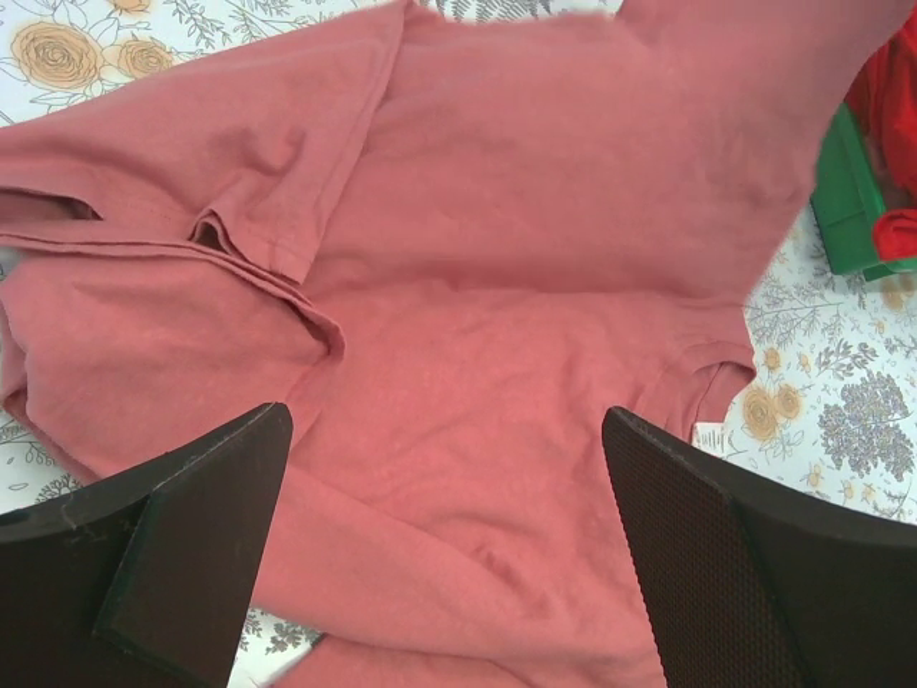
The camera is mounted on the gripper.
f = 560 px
fingertips—the white label distance, in inches? 13.7 in
Fingertips to the dusty rose t-shirt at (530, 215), what's the distance, in inches? 9.5 in
